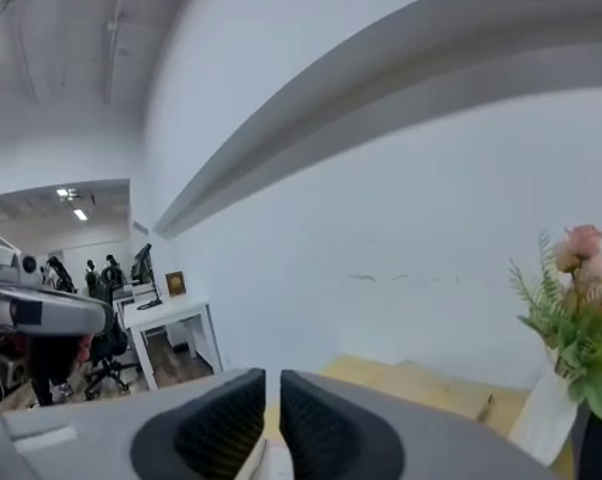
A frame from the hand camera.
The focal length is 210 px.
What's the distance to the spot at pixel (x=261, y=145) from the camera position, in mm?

Roughly 813 mm from the viewpoint.

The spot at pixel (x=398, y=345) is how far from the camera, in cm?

Close to 52.2 cm.

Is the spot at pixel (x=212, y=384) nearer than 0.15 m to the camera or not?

Yes.

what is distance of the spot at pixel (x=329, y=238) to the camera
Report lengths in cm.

The spot at pixel (x=329, y=238) sits about 66.4 cm away.

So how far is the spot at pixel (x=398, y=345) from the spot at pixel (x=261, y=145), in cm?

Best guess: 83.6 cm.

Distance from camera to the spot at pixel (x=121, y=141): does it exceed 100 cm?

Yes.

